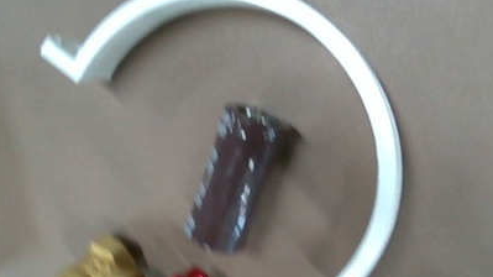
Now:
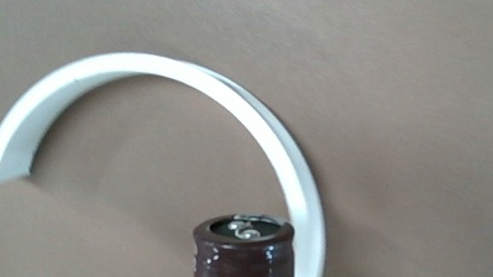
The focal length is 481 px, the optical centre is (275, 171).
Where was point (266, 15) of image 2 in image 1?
out of view
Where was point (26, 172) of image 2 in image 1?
[108, 78]
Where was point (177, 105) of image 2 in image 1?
[281, 49]
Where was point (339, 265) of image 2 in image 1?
[401, 249]
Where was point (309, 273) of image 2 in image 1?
[375, 251]
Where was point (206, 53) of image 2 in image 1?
[327, 4]
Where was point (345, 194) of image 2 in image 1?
[429, 182]
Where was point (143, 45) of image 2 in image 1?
out of view
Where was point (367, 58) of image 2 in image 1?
out of view
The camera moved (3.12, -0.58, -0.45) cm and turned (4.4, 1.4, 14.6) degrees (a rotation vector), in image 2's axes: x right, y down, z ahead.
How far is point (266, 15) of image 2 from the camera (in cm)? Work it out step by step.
In image 1: out of view, so can't triangulate
Depth: about 20.4 cm
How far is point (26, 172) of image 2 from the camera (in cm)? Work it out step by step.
In image 1: (108, 78)
Lens distortion: small
Without the rotation = (108, 78) rotated by (-4.4, -1.4, -14.6) degrees = (83, 161)
Shift in x = 83 - 26 = 57 px
Pixels from centre = 83 - 275 = -192 px
Depth = (focal length * move right - pixels from centre * move ahead) / shift = (481 * 3.12 - (-192) * (-0.45)) / 57 = (1500.72 - 86.4) / 57 = 1414.32 / 57 = 24.8 cm
